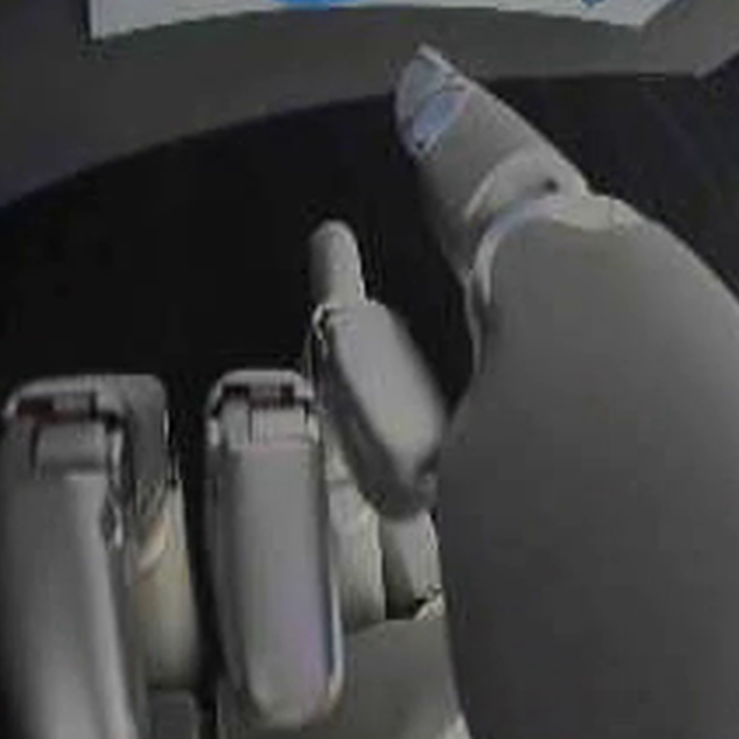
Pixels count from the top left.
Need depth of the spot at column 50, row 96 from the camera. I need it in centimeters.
Depth: 15.0 centimeters.

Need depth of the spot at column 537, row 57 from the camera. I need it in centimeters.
Depth: 32.8 centimeters.

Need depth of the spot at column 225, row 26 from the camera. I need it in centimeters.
Depth: 17.1 centimeters.

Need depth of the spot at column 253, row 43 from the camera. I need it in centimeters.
Depth: 18.9 centimeters.

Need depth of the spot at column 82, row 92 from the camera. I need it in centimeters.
Depth: 15.9 centimeters.

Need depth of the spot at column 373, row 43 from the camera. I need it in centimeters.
Depth: 22.9 centimeters.

